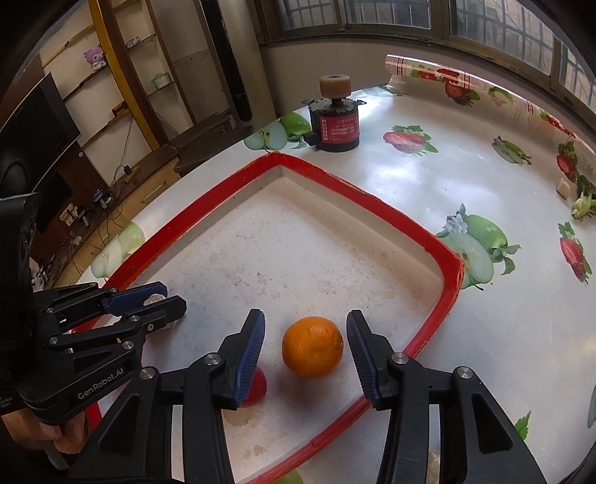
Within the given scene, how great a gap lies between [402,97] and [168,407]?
0.511m

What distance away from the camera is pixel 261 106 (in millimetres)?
1541

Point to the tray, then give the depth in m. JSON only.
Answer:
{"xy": [451, 293], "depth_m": 0.114}

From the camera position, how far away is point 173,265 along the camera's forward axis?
0.191m

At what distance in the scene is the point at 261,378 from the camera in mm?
113

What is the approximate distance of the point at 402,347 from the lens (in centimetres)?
12.6

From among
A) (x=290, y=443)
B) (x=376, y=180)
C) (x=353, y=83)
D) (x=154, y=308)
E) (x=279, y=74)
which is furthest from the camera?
(x=279, y=74)

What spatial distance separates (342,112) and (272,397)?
0.865 feet

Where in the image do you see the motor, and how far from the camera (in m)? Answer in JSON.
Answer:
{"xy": [339, 126], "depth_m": 0.222}

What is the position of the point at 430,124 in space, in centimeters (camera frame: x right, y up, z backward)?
(19.4, 20.4, -27.1)

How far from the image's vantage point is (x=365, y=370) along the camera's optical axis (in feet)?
0.264

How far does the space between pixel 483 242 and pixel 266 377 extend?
0.201m

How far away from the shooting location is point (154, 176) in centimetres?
127.8

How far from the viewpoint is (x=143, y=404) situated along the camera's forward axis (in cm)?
4.8

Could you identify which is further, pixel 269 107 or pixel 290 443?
pixel 269 107

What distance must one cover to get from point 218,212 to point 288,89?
6.110 ft

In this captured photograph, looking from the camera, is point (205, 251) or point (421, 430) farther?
point (205, 251)

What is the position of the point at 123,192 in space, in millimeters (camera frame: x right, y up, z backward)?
(-1290, 455, -1215)

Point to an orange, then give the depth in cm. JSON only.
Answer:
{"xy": [311, 346], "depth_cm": 11.0}

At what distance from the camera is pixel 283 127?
0.270 meters
